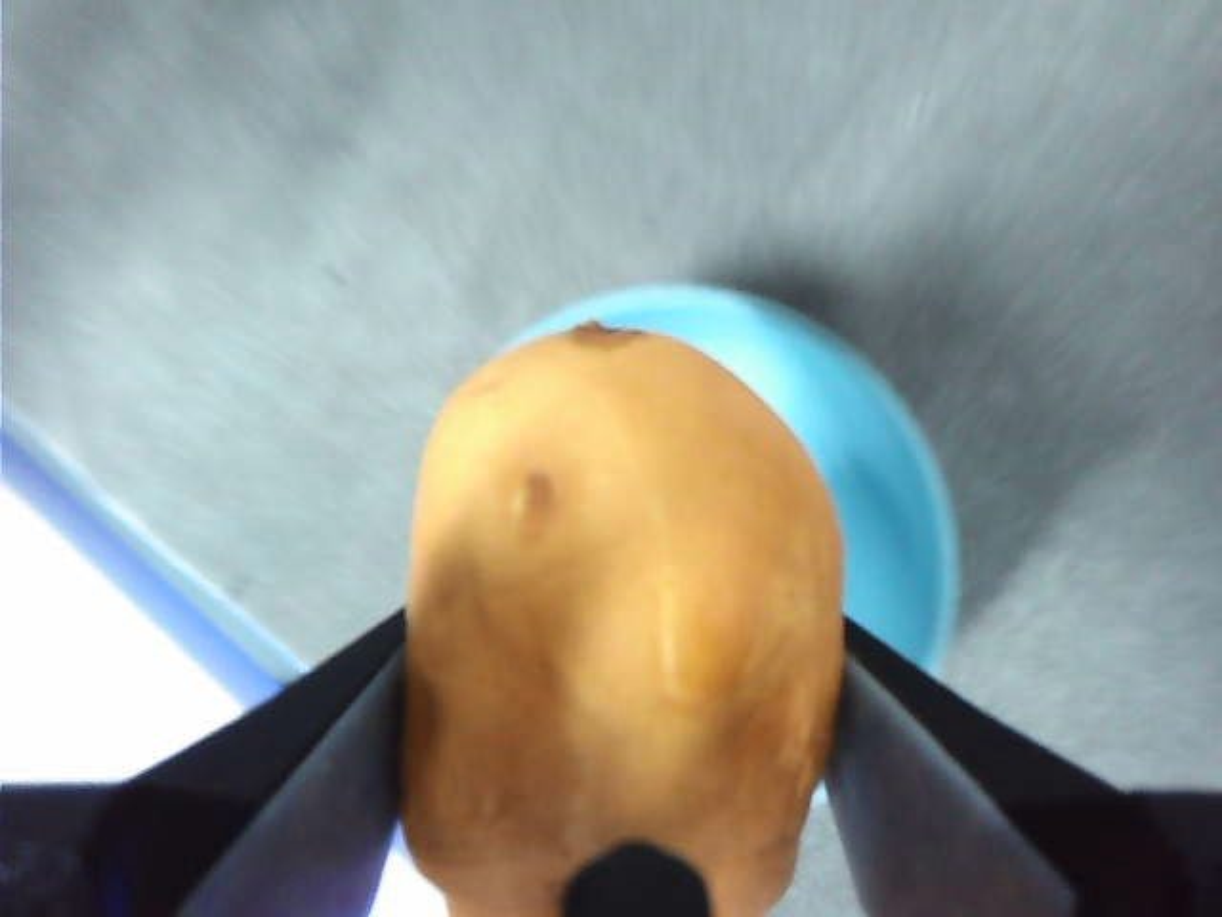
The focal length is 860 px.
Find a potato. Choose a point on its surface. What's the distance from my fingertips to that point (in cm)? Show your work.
Where the fingertips would meet: pixel (625, 621), depth ≈ 13.4 cm
Potato: pixel (625, 644), depth ≈ 8.6 cm
Forward = object depth - fingertip depth = 8.6 - 13.4 = -4.8 cm
Right of the fingertips ≈ 0.0 cm
Down from the fingertips ≈ -0.7 cm
Total distance = √(forward² + right² + down²) = √((-4.8)² + 0.0² + (-0.7)²) = 4.9 cm
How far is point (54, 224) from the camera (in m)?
0.294
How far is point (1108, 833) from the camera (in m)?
0.063
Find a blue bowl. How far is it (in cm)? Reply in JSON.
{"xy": [871, 453], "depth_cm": 20.3}
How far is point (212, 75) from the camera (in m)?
0.274
